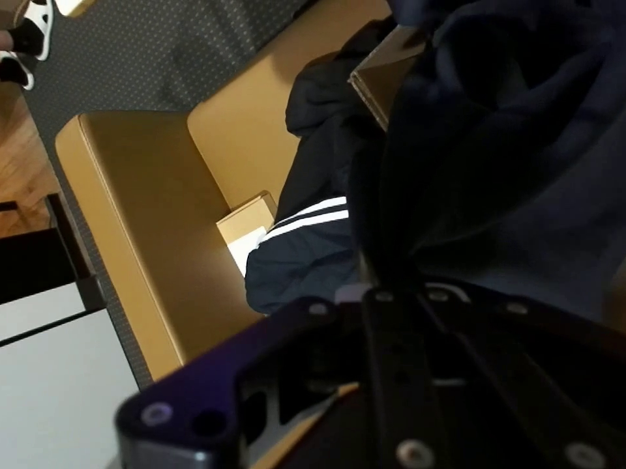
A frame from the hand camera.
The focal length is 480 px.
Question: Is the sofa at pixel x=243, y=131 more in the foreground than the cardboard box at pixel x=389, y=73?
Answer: No

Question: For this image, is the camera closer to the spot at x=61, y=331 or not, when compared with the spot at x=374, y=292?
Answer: No

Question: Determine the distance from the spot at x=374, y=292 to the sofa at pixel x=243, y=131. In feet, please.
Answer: 2.8

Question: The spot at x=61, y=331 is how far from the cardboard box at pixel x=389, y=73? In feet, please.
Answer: 5.9

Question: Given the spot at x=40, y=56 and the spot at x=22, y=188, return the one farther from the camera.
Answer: spot at x=22, y=188

